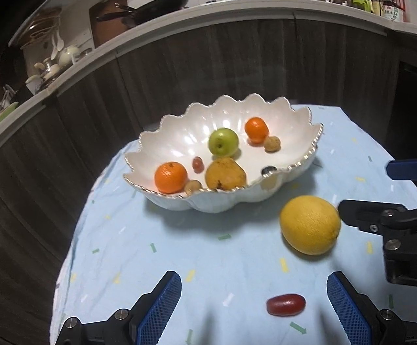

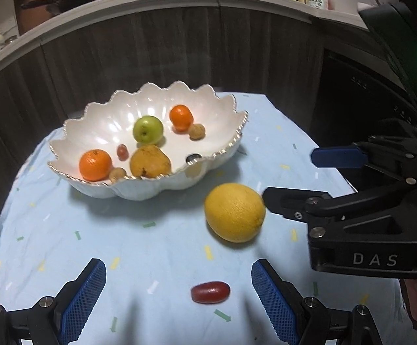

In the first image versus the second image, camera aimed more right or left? left
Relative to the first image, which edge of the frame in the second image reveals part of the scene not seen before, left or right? right
